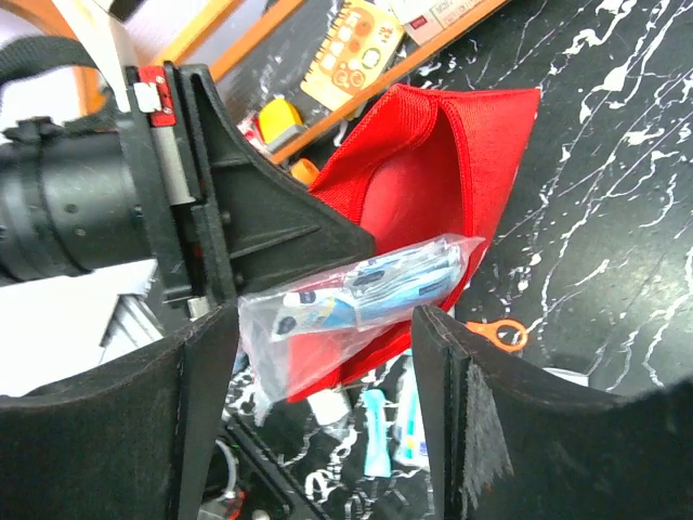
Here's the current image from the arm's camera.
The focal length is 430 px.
Looking down from my wrist, is the red pouch at 433,173 off to my left? Reply YES or NO. -> NO
what is distance of the red pouch at 433,173 to the camera
[meters] -> The red pouch at 433,173 sits 0.205 meters from the camera.
